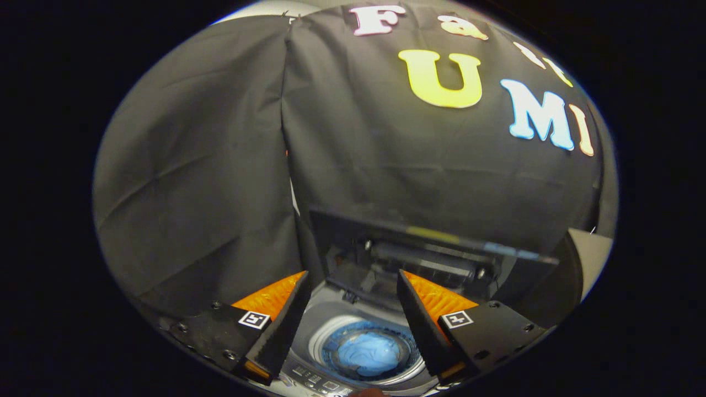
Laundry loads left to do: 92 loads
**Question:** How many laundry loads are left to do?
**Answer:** There are 92 loads left to do.

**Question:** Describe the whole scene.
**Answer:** A wide fisheye view looks over an open top-loading washing machine with something blue inside its drum. Black cloth hangs behind it, with colourful letters attached near the top. Two gripper fingers with orange parts reach in from the bottom of the view.

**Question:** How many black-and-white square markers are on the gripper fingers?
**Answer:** Two

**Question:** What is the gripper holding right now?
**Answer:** Nothing

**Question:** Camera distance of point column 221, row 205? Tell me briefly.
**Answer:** Looks like 0.461 meters.

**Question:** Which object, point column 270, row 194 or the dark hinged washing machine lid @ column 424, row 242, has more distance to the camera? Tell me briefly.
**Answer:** My answer is point column 270, row 194.

